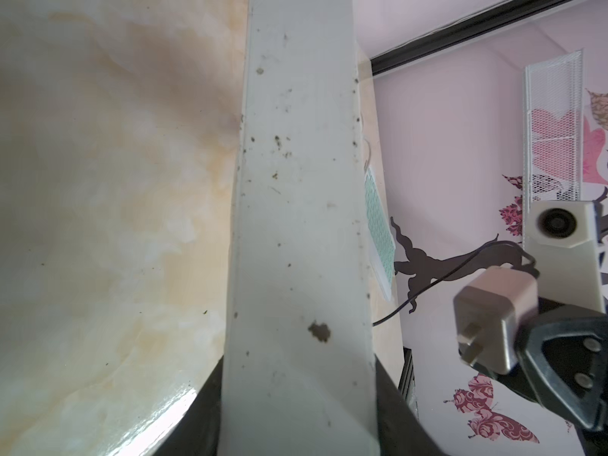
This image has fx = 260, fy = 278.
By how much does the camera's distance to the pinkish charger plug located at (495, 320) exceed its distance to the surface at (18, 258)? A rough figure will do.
57 millimetres
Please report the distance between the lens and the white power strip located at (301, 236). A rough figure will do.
76 millimetres
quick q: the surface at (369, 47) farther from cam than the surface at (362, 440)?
yes
